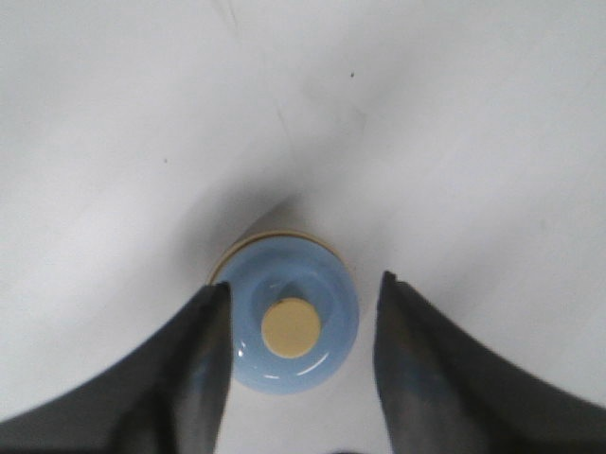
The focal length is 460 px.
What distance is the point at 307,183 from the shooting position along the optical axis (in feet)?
0.648

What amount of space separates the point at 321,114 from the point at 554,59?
111 millimetres

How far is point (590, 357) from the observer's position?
0.700 feet

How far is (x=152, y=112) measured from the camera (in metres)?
0.189

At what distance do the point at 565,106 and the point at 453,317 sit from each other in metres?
0.109

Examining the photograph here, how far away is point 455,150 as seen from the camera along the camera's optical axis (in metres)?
0.206

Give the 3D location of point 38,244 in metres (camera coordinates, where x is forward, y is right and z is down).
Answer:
(0.184, -0.104, 0.015)

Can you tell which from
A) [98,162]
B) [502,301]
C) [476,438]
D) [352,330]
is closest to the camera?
[476,438]

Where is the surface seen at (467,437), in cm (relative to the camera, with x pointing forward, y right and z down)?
(7.1, 2.5, 3.5)

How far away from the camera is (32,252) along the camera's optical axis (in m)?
0.184

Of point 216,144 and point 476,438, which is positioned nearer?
point 476,438

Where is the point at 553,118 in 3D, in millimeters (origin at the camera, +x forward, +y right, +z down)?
(212, 113, -40)

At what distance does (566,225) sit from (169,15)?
196 millimetres

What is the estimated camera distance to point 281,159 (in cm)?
19.6

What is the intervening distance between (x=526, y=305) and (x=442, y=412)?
5.93 inches

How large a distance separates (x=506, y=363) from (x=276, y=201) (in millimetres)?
127

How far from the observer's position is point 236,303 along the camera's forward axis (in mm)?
165

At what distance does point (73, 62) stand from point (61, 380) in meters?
0.126

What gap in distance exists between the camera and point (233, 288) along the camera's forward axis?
16.7cm

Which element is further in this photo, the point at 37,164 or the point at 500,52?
the point at 500,52

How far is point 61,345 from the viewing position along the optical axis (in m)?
0.185

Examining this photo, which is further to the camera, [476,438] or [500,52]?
[500,52]

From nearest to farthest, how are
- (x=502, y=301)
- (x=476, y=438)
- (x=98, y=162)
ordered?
(x=476, y=438)
(x=98, y=162)
(x=502, y=301)
